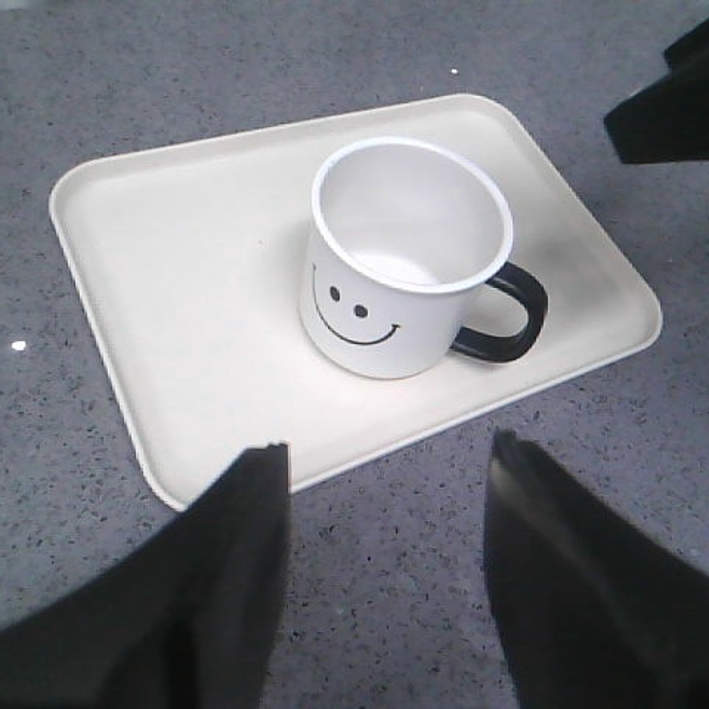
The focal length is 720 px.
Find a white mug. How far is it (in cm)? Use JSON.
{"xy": [412, 222], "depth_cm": 38.0}
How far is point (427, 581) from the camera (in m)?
0.324
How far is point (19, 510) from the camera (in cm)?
30.6
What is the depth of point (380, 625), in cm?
31.0
